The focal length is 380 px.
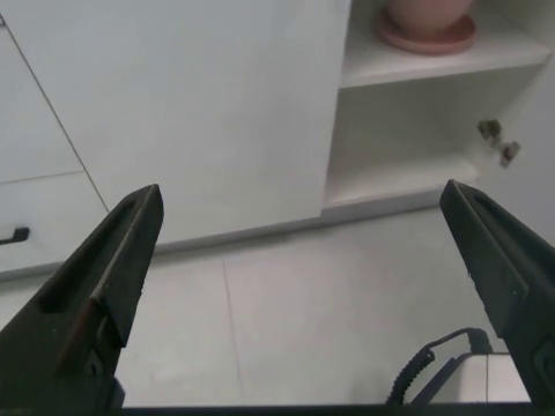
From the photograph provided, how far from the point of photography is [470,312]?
30.19 inches

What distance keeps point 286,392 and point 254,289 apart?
0.21m

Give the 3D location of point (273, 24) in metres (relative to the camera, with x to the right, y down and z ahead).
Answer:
(-0.005, -0.222, 0.458)

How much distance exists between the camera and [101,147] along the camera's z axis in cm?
52.9

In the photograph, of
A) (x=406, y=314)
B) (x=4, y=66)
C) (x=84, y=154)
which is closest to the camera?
(x=4, y=66)

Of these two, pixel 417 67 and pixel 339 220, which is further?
pixel 339 220

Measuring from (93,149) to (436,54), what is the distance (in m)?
0.55

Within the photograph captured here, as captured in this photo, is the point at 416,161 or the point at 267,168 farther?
the point at 416,161

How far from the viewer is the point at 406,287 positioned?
2.627 feet

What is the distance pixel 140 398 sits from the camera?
64.6 centimetres

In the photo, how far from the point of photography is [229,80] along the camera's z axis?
19.66 inches

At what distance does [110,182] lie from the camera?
583 mm

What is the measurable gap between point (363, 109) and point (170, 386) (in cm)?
76.6

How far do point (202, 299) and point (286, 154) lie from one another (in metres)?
0.35

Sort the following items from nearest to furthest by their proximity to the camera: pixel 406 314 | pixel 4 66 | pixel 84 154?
1. pixel 4 66
2. pixel 84 154
3. pixel 406 314

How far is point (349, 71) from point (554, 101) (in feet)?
1.18

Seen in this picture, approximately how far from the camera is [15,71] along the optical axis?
0.42m

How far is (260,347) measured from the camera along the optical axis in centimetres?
70.9

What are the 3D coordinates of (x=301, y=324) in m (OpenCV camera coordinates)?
(0.046, 0.230, 0.740)

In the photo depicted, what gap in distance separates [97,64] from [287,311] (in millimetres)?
545

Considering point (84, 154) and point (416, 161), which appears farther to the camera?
point (416, 161)

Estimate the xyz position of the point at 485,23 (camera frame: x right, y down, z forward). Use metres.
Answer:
(0.386, -0.344, 0.699)

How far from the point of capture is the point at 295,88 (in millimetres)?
535
